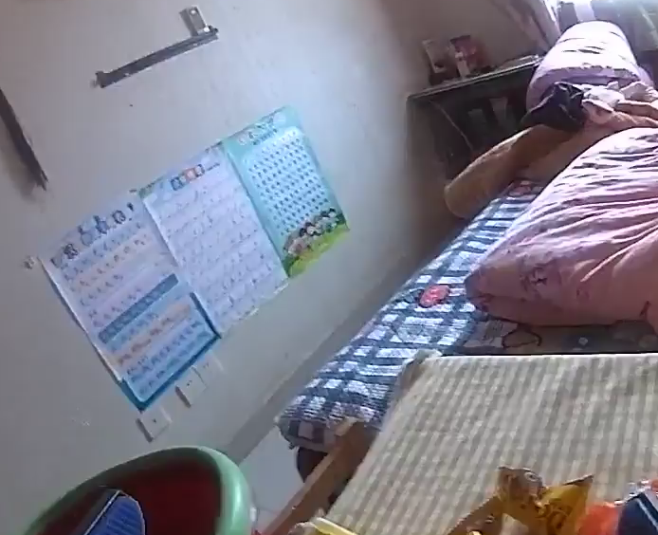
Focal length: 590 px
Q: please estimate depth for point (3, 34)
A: 147.9 cm
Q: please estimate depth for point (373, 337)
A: 129.6 cm
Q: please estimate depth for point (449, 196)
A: 201.4 cm
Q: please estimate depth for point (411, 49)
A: 291.8 cm
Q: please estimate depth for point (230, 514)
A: 34.1 cm
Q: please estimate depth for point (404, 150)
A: 279.2 cm
